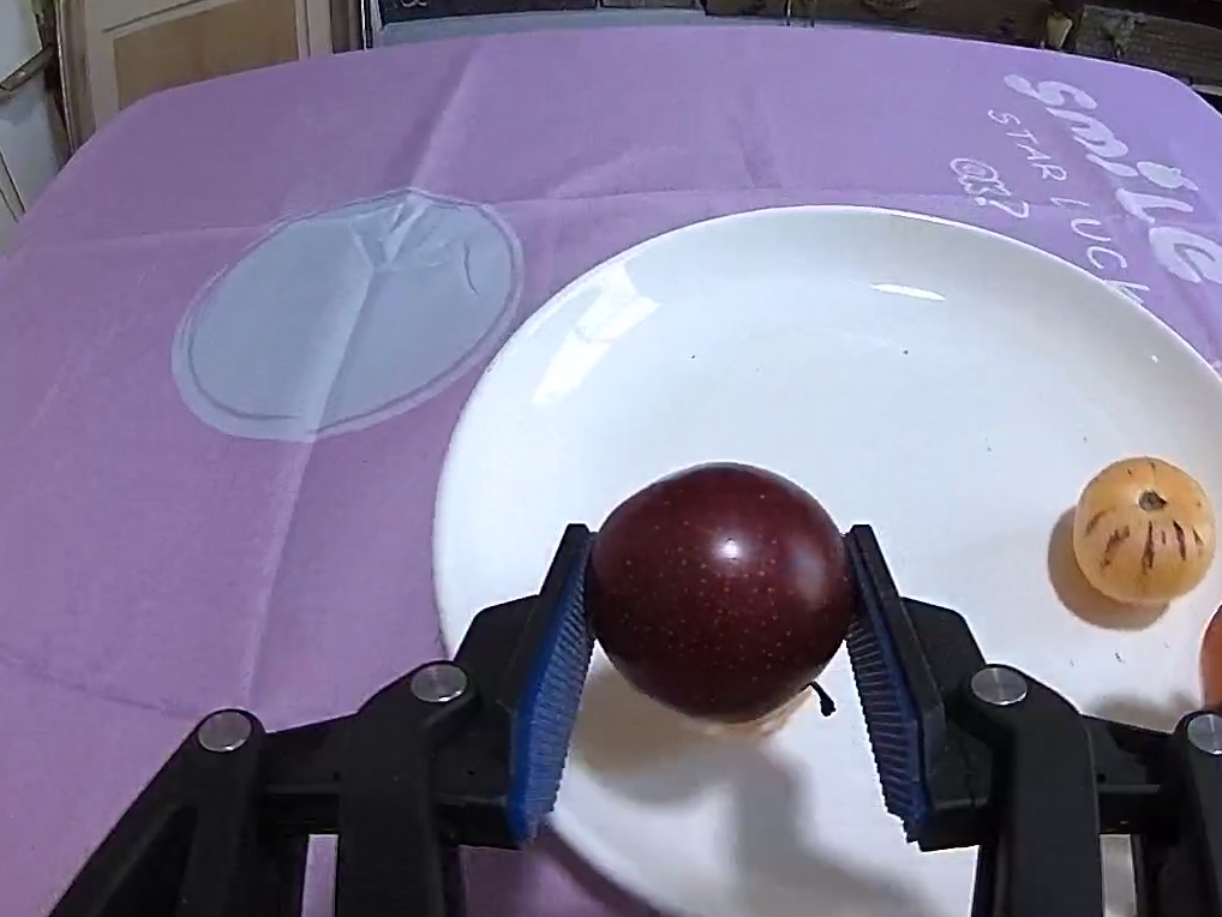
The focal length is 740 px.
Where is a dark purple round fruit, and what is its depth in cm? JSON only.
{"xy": [714, 587], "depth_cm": 9.5}
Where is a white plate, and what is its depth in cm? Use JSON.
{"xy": [934, 376], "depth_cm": 26.2}
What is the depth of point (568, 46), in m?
0.483
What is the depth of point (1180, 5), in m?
1.086
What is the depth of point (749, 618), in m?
0.094
